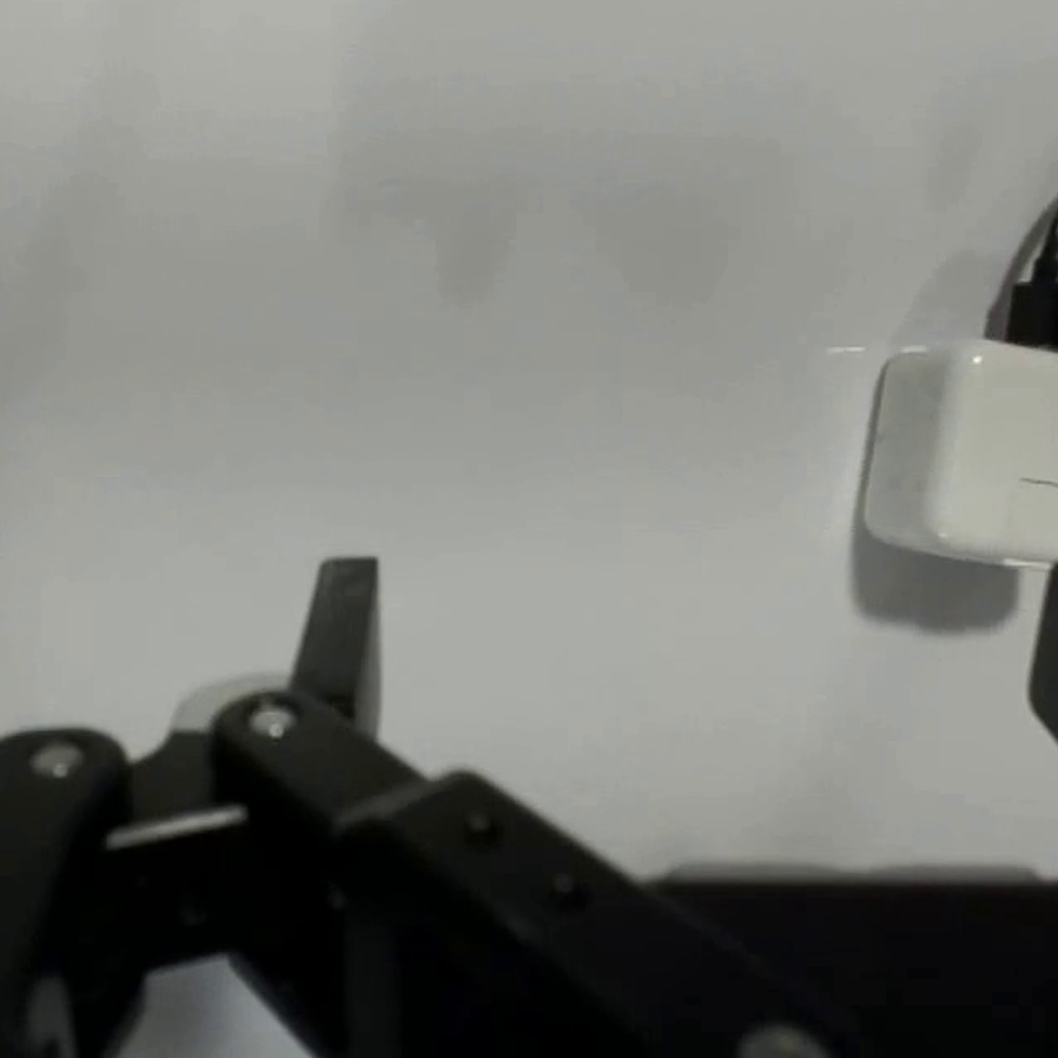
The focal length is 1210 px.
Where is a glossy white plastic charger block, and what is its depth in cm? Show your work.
Location: (999, 416)
Edges: (975, 558), (1010, 345)
Apparent size = √((1010 − 975)² + (558 − 345)²) = 216 px
Actual size ≈ 4.6 cm
Distance from the camera = focal length × actual size / apparent size = 1210 × 4.6 / 216 = 25.8 cm
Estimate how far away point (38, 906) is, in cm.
8.9
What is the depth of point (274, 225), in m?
0.23
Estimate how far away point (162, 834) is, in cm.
11.0
